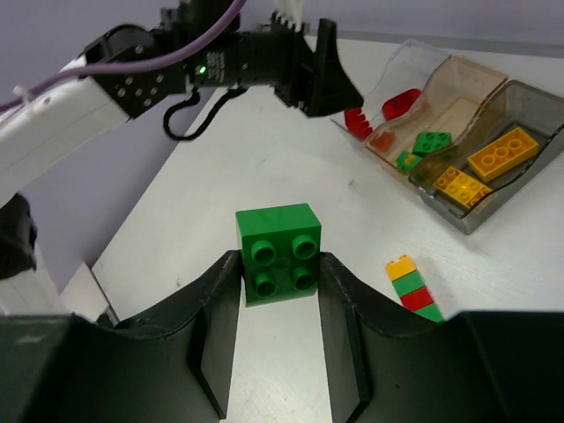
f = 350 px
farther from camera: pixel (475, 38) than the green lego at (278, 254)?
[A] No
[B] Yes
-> [B] Yes
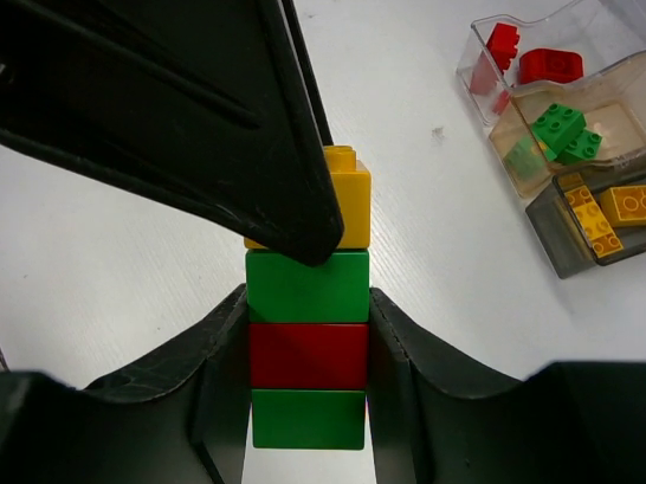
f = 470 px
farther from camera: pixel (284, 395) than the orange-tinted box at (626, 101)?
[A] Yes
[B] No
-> [B] No
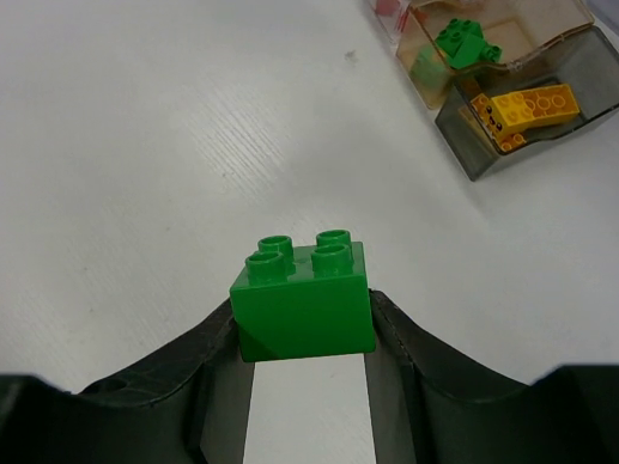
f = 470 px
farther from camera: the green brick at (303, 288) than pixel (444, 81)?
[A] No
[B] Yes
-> [A] No
